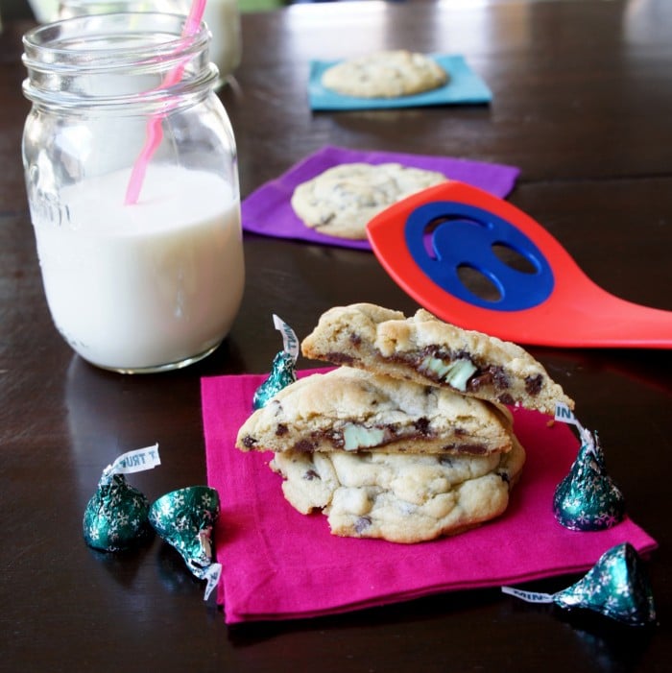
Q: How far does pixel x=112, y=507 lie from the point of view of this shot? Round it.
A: About 45 centimeters
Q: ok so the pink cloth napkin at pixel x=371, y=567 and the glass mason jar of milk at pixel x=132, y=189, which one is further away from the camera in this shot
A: The glass mason jar of milk
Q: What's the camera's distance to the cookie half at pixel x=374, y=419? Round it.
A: About 45 centimeters
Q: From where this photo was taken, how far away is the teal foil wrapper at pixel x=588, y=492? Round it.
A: About 44 centimeters
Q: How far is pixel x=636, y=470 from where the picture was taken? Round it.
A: About 48 centimeters
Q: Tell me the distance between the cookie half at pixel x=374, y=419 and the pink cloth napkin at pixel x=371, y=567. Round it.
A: About 5 centimeters
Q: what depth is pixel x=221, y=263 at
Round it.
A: About 55 centimeters
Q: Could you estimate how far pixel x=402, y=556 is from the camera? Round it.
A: About 44 centimeters
